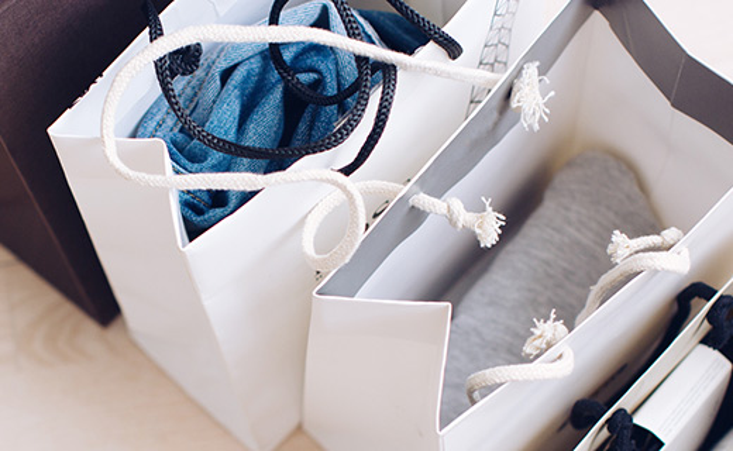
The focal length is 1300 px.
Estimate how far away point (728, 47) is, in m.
0.847
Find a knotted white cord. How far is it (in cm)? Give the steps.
Location: (278, 176)
Edges: (103, 112), (492, 86)
Span in pixels = sqrt((492 - 103)^2 + (112 - 86)^2) = 390 px
Real span ≈ 18.4 cm
Depth = focal length * real span / span in pixels = 1300 * 18.4 / 390 = 61.3 cm
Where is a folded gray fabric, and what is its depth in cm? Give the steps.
Location: (544, 268)
Edges: (440, 417), (626, 167)
Span in pixels = sqrt((626 - 440)^2 + (417 - 167)^2) = 312 px
Real span ≈ 18.5 cm
Depth = focal length * real span / span in pixels = 1300 * 18.5 / 312 = 77.1 cm
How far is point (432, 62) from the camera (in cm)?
65.9
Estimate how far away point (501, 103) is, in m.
0.687
